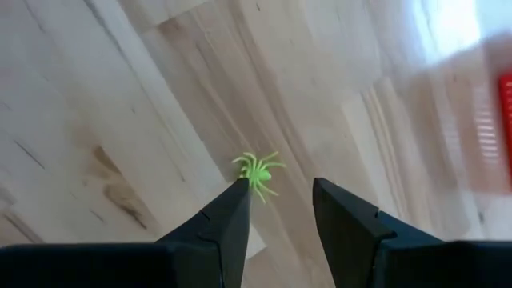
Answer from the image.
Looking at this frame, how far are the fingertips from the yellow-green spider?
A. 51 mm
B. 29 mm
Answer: A.
